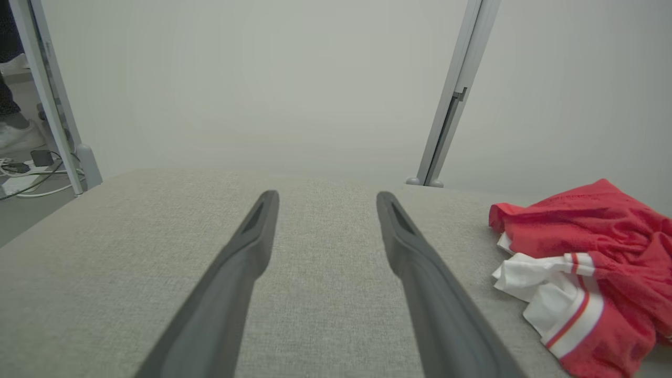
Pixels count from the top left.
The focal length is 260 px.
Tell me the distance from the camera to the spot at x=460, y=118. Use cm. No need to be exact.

Estimated at 67 cm.

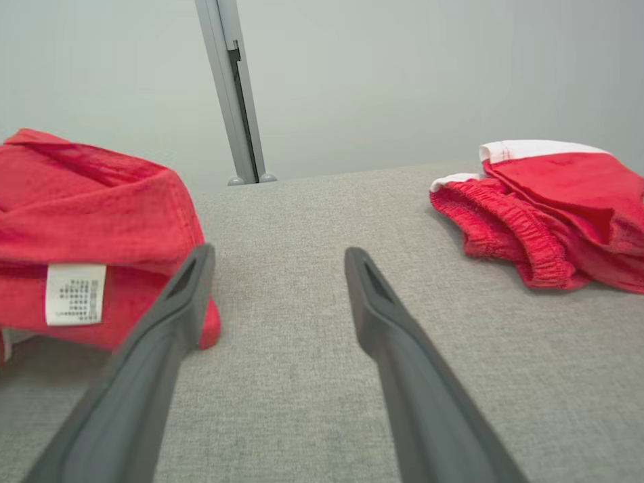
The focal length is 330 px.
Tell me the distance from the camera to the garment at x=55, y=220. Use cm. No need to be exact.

Estimated at 15 cm.

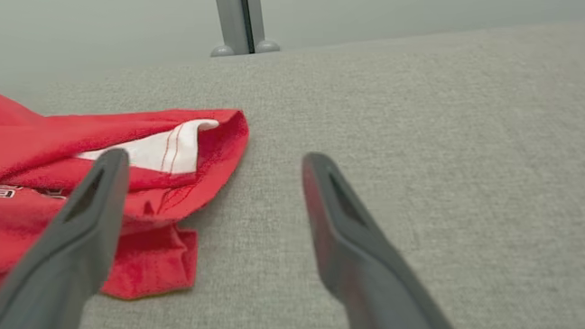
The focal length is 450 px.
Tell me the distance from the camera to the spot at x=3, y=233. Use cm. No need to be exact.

Estimated at 18 cm.

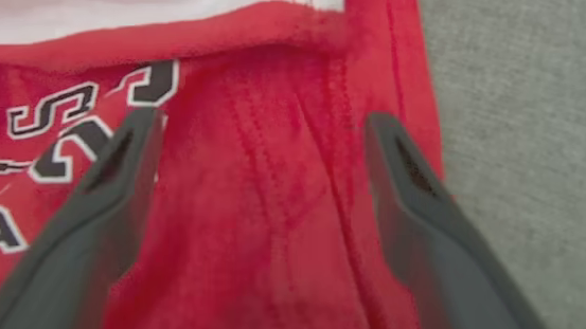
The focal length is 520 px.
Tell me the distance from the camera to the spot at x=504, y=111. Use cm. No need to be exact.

Estimated at 13 cm.

